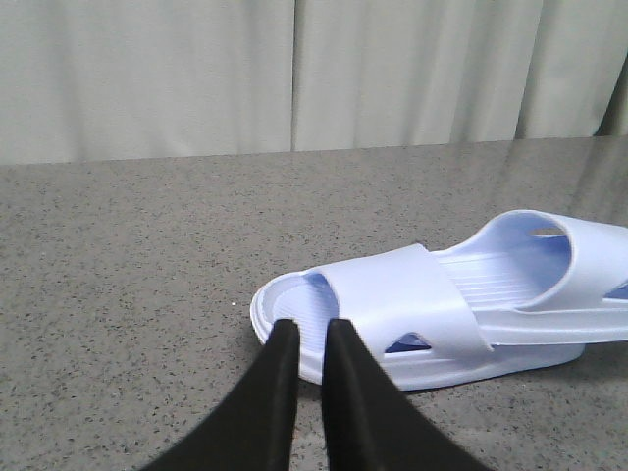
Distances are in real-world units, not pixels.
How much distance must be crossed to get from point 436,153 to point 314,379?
48.3 cm

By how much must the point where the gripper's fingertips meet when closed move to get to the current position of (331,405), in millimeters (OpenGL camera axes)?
(4, -5, 20)

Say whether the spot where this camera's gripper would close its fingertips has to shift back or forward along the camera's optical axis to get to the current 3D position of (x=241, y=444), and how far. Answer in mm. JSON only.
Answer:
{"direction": "back", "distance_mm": 51}

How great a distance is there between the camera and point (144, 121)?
1.824 ft

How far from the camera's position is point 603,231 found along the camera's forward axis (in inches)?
11.80

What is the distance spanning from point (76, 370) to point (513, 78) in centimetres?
69.5

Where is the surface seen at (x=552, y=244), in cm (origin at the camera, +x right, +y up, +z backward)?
(17.2, -2.1, -35.1)

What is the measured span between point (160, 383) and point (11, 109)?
36.3cm

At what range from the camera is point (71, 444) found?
0.245 meters

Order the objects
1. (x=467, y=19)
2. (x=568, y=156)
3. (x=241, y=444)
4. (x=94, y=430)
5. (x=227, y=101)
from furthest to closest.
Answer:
(x=568, y=156)
(x=467, y=19)
(x=227, y=101)
(x=94, y=430)
(x=241, y=444)

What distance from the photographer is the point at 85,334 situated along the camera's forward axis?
0.312m

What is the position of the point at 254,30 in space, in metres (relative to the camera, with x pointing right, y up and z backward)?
(-0.068, 0.211, -0.554)

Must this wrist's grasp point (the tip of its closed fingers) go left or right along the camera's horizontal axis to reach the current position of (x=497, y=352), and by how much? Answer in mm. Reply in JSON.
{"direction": "right", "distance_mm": 110}

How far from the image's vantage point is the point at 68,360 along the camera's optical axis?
292 mm

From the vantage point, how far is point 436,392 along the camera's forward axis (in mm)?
298

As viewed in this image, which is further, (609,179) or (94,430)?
(609,179)

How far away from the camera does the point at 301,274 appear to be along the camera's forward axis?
1.105ft

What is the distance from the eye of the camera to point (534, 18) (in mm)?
698

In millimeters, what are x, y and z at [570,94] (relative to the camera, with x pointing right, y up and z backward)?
(423, 201, -807)

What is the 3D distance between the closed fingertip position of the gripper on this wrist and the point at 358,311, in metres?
0.166

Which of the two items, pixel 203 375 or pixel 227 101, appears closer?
pixel 203 375

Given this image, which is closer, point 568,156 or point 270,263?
point 270,263

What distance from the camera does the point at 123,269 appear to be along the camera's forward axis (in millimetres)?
376

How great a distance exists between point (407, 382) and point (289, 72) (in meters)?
0.418

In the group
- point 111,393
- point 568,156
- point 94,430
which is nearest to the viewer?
point 94,430

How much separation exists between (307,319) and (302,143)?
1.251 feet

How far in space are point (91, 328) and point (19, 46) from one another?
12.47 inches
